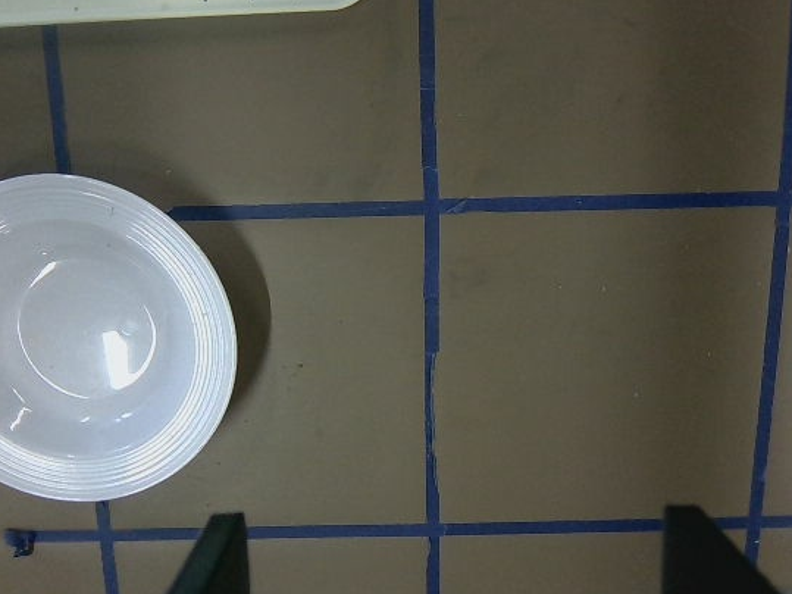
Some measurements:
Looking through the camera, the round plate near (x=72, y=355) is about 18.9 in away.
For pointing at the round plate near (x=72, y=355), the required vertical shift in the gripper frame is down.
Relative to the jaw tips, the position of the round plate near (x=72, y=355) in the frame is higher.
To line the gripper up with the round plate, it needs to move 9.5 in to the left.
